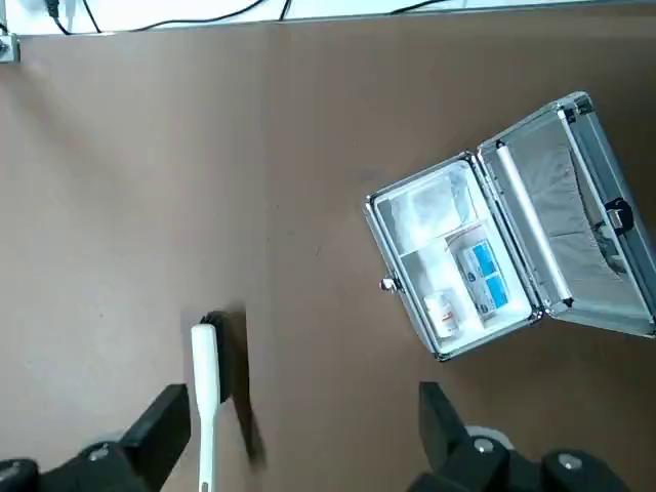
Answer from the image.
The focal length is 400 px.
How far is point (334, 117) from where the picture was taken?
0.650 meters.

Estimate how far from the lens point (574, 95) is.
0.377 meters.

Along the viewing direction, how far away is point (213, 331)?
0.616 meters.

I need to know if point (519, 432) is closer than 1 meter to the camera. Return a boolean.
True

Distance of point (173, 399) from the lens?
0.126 meters.

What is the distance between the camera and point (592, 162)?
0.376 meters.

